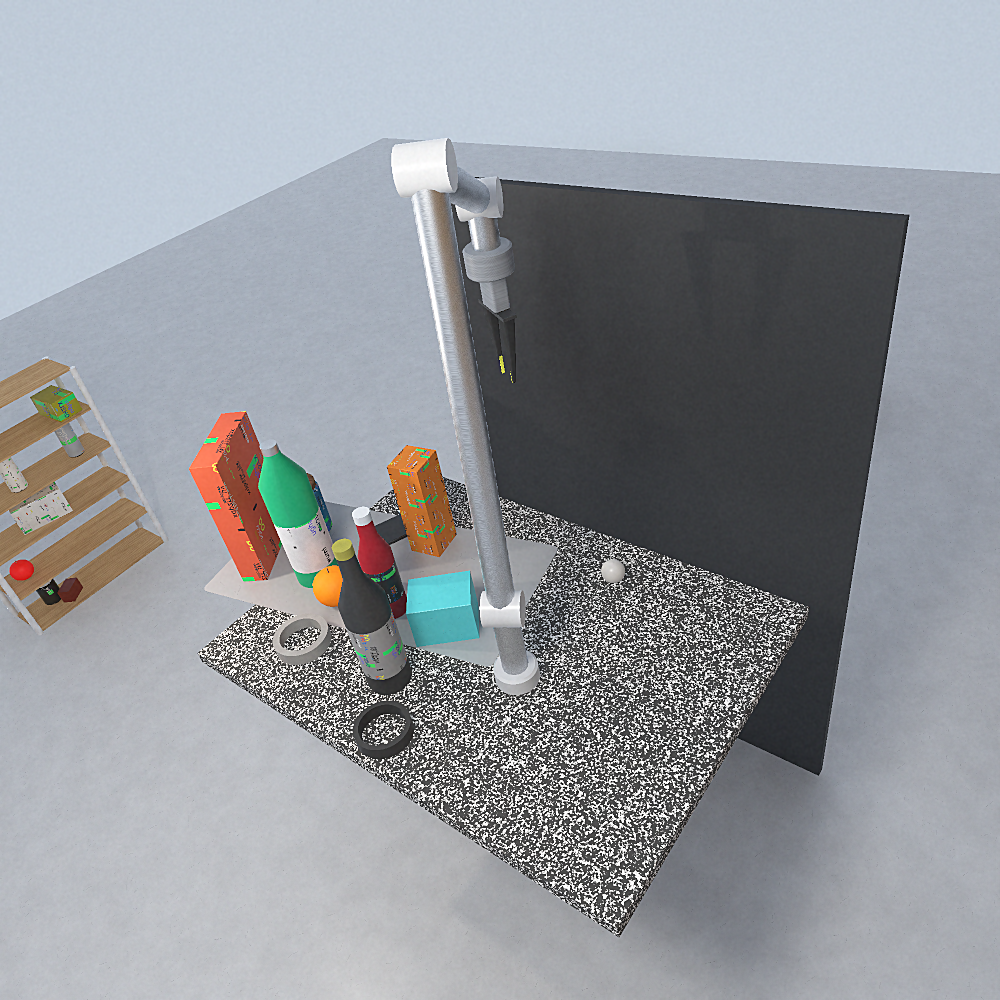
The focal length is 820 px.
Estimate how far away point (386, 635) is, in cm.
128.7
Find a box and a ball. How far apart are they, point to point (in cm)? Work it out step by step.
Box: pixel (442, 609), depth: about 137.6 cm
Ball: pixel (613, 571), depth: about 145.1 cm
Offset in the image plane: about 30.2 cm
Depth offset = 145.1 - 137.6 = 7.5 cm
Total distance = sqrt(offset in the image plane^2 + depth offset^2) = sqrt(30.2^2 + 7.5^2) = 31.1 cm
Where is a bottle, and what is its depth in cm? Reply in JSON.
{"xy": [379, 561], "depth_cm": 140.7}
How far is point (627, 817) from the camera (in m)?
1.13
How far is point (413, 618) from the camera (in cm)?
138.6
